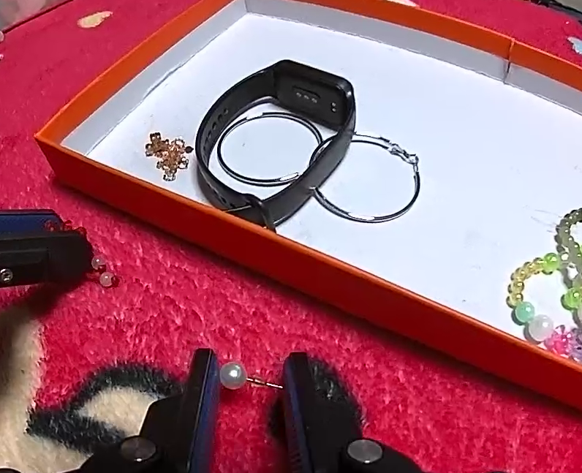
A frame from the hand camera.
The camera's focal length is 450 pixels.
Looking at this photo, what's the depth of the point at (89, 295), in metres? Tell me briefly. Depth: 0.160 metres.
distance camera the point at (39, 444)
Measure in metres. Answer in a sentence. The point at (39, 444) sits about 0.123 metres away.
Find the depth of the point at (569, 284). Measure in metres. Tell me briefly. 0.161 metres or so.
From this vantage point, how far off is the point at (315, 465), in metres? Tell me briefly. 0.077 metres, roughly.
Which is the more faraway one, the point at (289, 53) or the point at (14, 23)? Tell me briefly. Farther: the point at (14, 23)
The point at (245, 338) — depth, in metres? Tell me briefly. 0.151 metres.
If I drew a straight line from the point at (14, 23) to the point at (315, 465), how long would it be, in metres? Tell me briefly. Somewhere around 0.452 metres.
